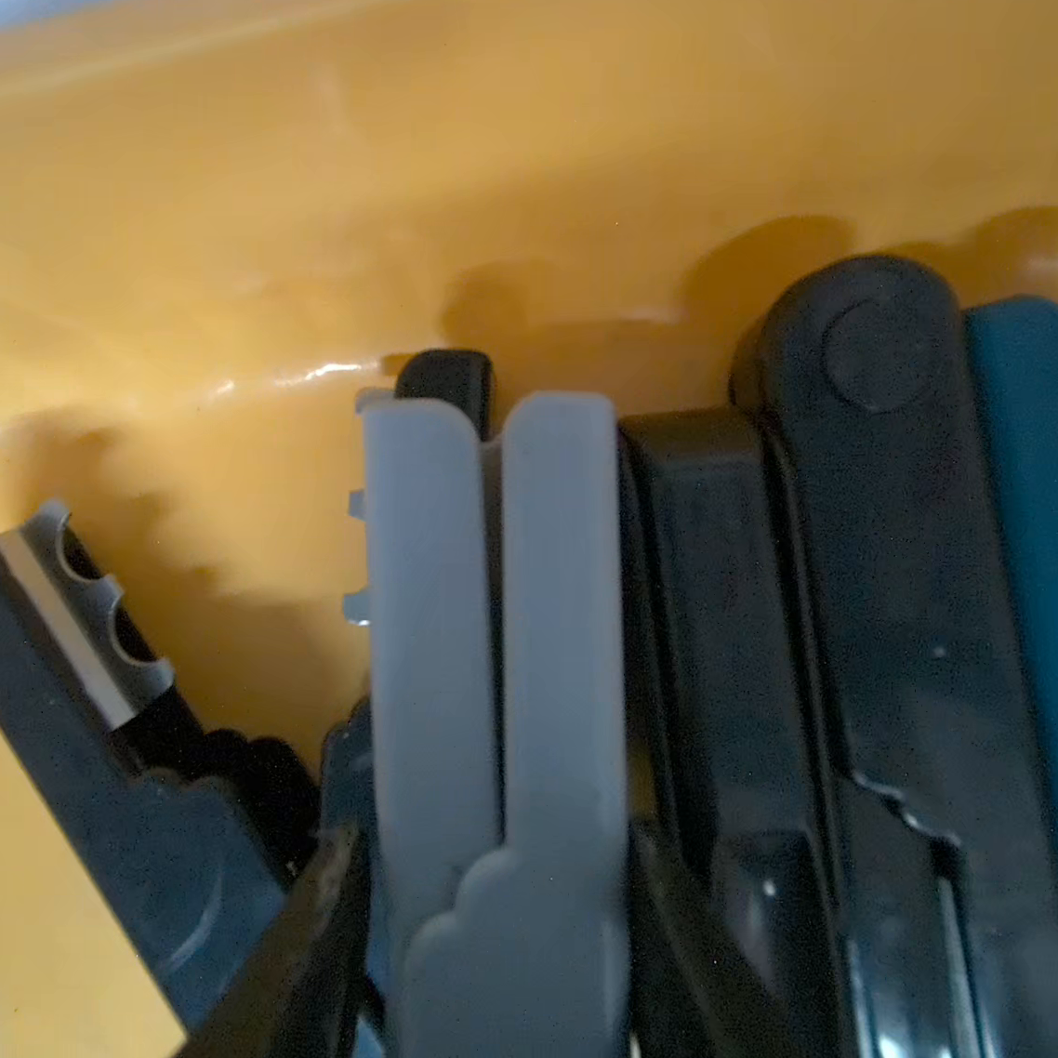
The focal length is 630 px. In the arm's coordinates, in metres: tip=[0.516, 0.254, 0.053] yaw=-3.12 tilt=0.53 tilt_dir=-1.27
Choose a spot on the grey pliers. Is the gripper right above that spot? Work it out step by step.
Grey pliers: at (562, 632)
Spot straight below the gripper: (499, 851)
Gap right in the image ≈ 0.010 m
Gap up in the image ≈ 0.033 m
Image right, in the arm's axes = (cos(yaw), sin(yaw)) = (cos(-3.12), sin(-3.12)) = (-1.000, -0.022)
Image up, in the arm's axes = (-sin(yaw), cos(yaw)) = (0.022, -1.000)
Move = gap right × image right + gap up × image up = 0.010 × (-1.000, -0.022) + 0.033 × (0.022, -1.000) = (-0.009, -0.033) m
New position = tip + move = (0.516, 0.254) + (-0.009, -0.033) = (0.507, 0.221) m
Length of the move = √((-0.009)² + (-0.033)²) = 0.034 m
Lined up (within 0.02 m)? 0.034 ≥ 0.02, so no
